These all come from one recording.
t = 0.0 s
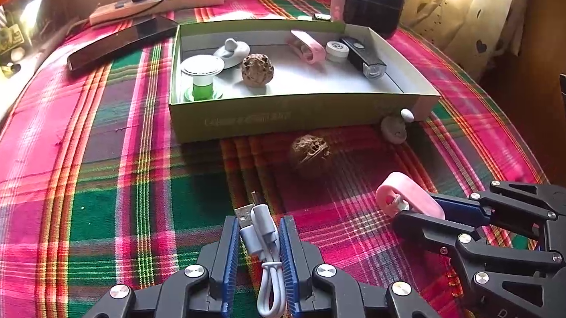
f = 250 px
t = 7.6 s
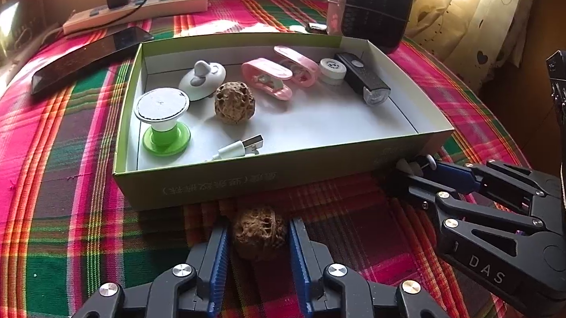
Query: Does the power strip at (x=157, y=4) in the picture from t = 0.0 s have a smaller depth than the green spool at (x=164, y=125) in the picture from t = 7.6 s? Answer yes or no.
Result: no
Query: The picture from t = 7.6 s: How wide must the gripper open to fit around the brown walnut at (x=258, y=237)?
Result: 2.5 centimetres
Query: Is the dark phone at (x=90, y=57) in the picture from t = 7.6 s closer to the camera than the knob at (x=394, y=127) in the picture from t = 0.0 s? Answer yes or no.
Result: no
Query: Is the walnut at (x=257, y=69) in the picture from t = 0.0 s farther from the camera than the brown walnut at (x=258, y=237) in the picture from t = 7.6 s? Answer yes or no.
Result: yes
